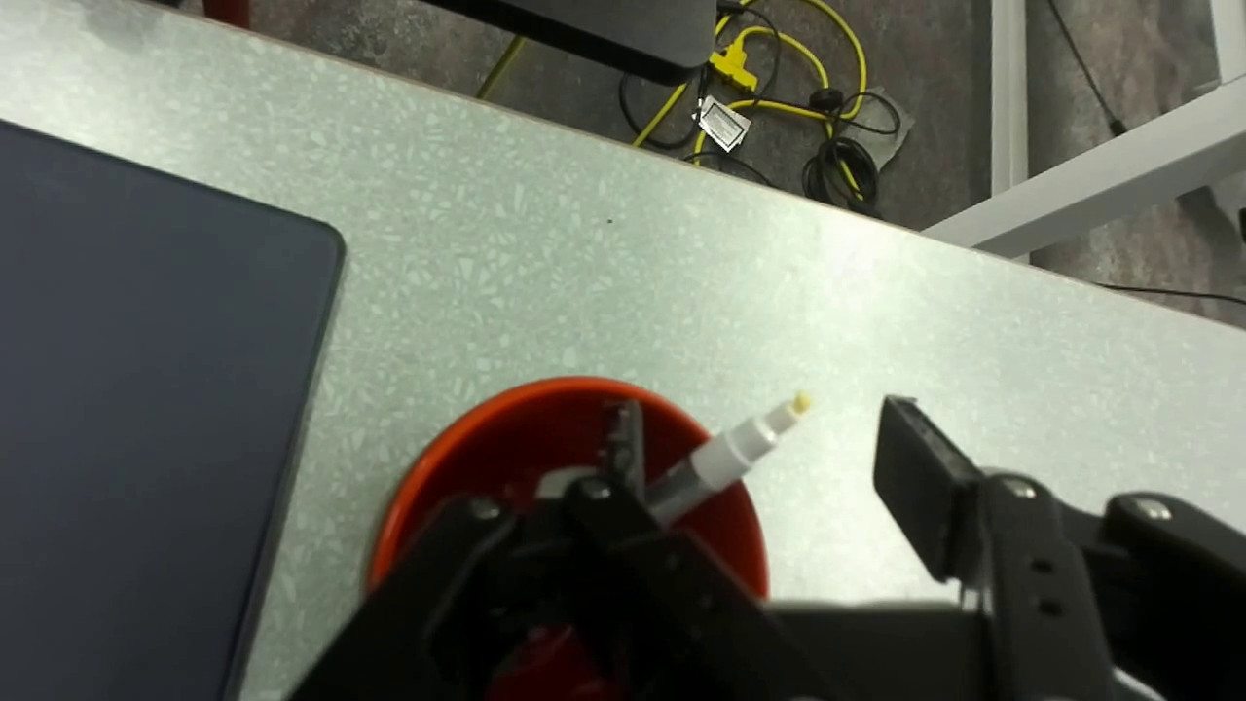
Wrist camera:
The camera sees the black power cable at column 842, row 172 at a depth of 1.403 m.
